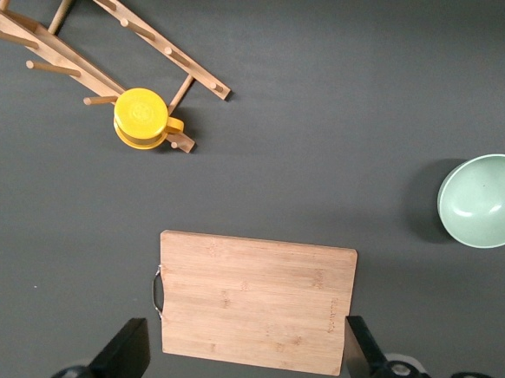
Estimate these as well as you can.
State the lateral offset of the yellow cup with respect to the gripper tips.
[A] right by 153 mm
[B] left by 153 mm
B

What is the fingertip distance to the wooden cutting board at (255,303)?
[A] 287 mm
[B] 426 mm
B

Along the approach vector, what's the offset from the TCP to the yellow cup?
[A] 286 mm
[B] 64 mm
[C] 605 mm
[D] 135 mm
A

Tell me whether the hand should shift up or down, as the wrist camera sees it, to point at the yellow cup.
[A] up
[B] down
A

